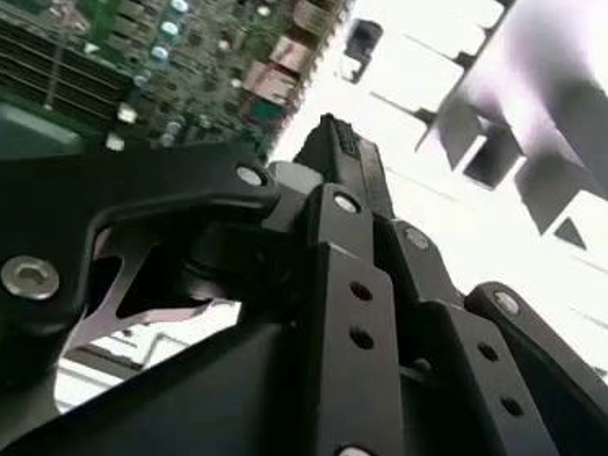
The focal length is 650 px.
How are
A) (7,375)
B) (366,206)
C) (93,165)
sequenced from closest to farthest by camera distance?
1. (7,375)
2. (93,165)
3. (366,206)

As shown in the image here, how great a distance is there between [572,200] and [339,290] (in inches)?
12.21

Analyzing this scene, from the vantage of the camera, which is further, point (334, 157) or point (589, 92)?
point (589, 92)

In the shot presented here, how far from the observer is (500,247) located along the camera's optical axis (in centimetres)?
44.1

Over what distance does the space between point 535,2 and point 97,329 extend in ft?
1.045

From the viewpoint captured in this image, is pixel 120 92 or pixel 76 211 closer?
pixel 76 211

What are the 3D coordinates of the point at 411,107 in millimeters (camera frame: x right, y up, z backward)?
(64, 72, -385)

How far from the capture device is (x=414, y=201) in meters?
0.422

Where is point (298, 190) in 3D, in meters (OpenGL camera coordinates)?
(-0.001, 0.008, -0.132)

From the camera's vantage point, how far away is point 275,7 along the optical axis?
331 mm

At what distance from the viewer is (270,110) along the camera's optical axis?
1.176ft

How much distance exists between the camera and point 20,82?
0.358 meters

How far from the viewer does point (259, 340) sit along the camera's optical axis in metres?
0.088

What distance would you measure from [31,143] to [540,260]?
33.4 cm

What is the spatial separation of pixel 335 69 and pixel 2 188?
129 mm

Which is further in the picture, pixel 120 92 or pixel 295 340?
pixel 120 92

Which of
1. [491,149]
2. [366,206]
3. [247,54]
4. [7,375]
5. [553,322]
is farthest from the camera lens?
[553,322]

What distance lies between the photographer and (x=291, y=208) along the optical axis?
0.408ft

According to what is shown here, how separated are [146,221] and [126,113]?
26.9cm

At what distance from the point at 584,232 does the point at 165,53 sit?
287 mm

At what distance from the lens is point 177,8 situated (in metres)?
0.327

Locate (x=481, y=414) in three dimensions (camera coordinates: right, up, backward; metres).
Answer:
(0.023, -0.024, -0.084)

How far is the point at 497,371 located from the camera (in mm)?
94
